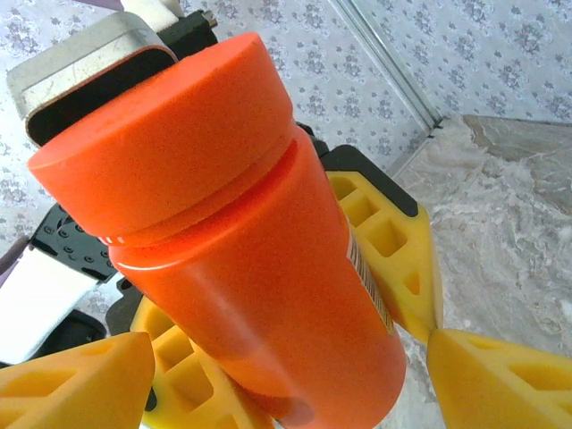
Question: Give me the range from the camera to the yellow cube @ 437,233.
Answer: No yellow cube visible

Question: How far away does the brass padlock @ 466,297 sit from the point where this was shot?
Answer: No brass padlock visible

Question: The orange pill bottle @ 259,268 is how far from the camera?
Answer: 63 mm

